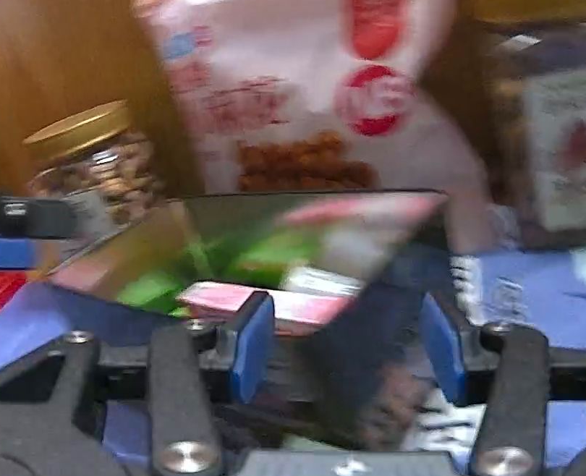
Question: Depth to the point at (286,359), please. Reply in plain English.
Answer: The distance between the lens and the point at (286,359) is 18.1 cm.

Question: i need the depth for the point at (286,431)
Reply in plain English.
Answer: The estimated depth of the point at (286,431) from the camera is 20.2 cm.

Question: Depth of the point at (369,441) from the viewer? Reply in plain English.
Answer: Measured from the camera, the point at (369,441) is 20.1 cm away.

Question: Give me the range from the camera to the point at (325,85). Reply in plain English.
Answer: The point at (325,85) is at a depth of 32.6 cm.

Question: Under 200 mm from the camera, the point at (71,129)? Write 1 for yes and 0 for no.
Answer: 0

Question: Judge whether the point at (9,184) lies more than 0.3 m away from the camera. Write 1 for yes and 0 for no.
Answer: 1

